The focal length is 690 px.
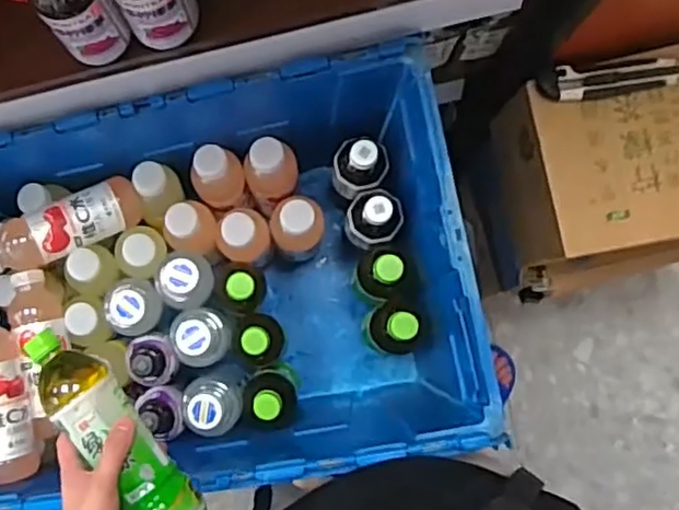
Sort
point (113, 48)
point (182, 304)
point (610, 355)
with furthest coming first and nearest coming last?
1. point (610, 355)
2. point (182, 304)
3. point (113, 48)

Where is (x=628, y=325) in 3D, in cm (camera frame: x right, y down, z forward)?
(51.7, 13.3, 139.7)

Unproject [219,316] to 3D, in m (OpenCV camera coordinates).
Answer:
(-0.148, 0.074, 0.815)

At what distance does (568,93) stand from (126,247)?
53.3 centimetres

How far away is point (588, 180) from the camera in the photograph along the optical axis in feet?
2.786

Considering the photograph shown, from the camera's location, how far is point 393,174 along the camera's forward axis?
83.5cm

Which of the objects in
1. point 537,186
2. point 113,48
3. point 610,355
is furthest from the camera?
point 610,355

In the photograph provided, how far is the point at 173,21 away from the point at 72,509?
0.446m

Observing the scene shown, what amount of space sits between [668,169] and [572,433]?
2.361ft

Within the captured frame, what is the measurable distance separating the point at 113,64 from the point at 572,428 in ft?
3.713

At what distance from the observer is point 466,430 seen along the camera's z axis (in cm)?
68.6

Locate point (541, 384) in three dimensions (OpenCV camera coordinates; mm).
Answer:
(377, 254, 1427)

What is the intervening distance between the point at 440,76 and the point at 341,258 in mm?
279

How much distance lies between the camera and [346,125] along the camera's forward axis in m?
0.842

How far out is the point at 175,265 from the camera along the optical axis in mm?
750

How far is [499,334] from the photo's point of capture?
1445 millimetres

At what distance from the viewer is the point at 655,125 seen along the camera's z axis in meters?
0.855

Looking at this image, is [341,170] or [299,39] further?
[341,170]

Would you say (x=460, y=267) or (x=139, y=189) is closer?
(x=460, y=267)

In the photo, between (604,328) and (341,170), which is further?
(604,328)

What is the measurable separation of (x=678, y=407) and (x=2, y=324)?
1.238 meters

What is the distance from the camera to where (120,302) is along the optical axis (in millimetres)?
746

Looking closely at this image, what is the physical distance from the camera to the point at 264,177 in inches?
33.50
